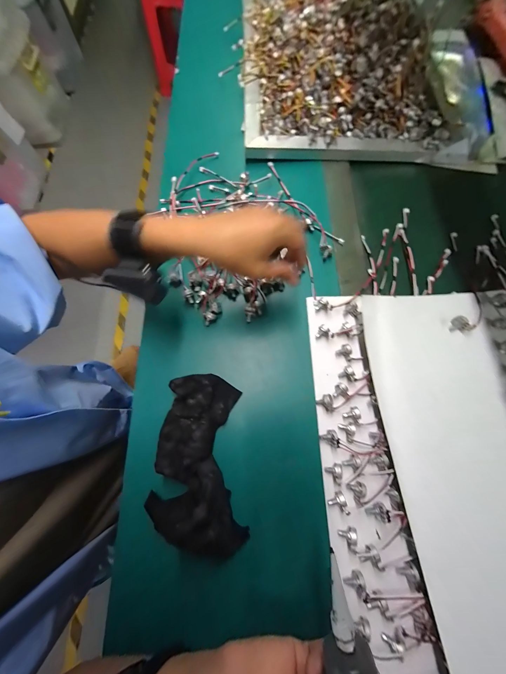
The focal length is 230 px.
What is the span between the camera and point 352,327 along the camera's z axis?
0.332 meters

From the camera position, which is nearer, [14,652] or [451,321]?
[14,652]

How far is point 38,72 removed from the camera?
1.210 m

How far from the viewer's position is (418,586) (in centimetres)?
25.2

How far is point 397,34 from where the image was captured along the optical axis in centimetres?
43.9

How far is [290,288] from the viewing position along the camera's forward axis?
0.430m

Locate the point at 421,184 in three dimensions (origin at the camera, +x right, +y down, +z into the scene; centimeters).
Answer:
(30.9, -28.0, 43.0)

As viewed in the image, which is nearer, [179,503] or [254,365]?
[179,503]

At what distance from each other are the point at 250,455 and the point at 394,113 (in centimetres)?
64.6

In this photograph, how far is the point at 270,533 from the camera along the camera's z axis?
11.34 inches

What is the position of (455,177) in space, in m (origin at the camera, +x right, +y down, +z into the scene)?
(0.380, -0.298, 0.439)

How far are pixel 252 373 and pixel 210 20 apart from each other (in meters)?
1.578

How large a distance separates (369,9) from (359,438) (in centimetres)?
77.1

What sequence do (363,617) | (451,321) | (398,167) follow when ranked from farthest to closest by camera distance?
(398,167)
(451,321)
(363,617)

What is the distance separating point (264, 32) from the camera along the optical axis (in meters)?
0.484

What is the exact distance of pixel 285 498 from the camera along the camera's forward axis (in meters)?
0.320

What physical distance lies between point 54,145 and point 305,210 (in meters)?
1.846

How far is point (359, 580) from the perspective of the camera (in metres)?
0.250

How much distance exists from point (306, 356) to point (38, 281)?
38.9 cm

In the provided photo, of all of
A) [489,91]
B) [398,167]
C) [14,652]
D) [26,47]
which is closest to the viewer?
[14,652]

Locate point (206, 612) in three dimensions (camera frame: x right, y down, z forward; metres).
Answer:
(-0.047, 0.277, 0.235)

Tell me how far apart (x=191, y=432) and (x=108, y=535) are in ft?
0.707

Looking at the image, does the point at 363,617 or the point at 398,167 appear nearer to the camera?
the point at 363,617
